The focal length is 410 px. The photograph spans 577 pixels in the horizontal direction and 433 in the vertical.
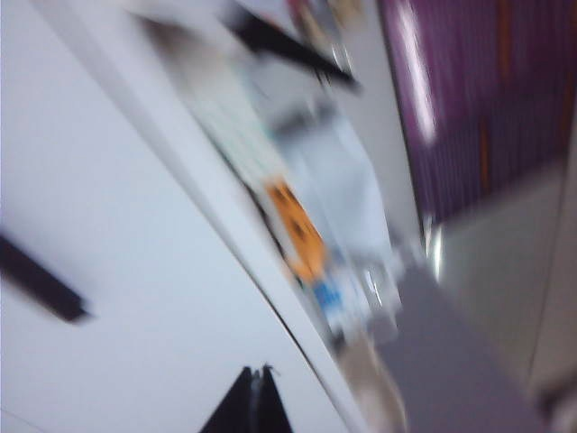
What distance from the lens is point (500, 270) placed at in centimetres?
163.7

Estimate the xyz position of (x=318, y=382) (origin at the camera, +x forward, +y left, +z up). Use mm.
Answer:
(395, -22, -159)

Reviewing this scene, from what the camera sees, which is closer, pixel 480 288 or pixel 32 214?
pixel 32 214

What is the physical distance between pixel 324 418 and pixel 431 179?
0.951m

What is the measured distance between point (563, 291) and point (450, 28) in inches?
59.56

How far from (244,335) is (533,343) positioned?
7.375 ft

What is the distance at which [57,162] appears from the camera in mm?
196

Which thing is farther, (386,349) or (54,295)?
(386,349)

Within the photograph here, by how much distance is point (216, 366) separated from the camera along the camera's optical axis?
0.326 m

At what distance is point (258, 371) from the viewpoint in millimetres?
349

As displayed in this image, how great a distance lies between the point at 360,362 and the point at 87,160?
422 millimetres

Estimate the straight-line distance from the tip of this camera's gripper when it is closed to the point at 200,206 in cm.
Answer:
15.7

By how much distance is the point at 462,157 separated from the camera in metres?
1.233

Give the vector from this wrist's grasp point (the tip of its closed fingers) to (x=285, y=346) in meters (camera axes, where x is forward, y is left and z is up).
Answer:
(0.248, 0.000, -0.070)

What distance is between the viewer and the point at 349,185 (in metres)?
0.659

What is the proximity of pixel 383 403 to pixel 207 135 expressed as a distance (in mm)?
403

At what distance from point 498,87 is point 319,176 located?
0.744 meters

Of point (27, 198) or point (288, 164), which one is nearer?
point (27, 198)

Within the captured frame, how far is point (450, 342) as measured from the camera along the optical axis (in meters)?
0.966

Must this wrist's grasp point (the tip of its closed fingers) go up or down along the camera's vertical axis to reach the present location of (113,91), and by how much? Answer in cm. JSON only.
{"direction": "up", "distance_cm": 9.5}

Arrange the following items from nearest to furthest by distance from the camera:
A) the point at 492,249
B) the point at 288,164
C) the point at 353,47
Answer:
the point at 288,164
the point at 353,47
the point at 492,249

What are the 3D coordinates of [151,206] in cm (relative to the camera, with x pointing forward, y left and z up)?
(22.6, 8.0, 0.6)

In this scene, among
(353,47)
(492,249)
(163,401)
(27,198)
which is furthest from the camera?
(492,249)

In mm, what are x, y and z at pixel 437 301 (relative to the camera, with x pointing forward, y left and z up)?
(1038, -358, -213)

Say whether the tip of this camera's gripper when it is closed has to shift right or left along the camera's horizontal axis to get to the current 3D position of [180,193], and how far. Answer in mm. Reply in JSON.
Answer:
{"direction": "left", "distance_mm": 55}

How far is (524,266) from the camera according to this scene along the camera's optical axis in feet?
5.507

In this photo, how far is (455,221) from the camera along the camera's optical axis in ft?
4.563
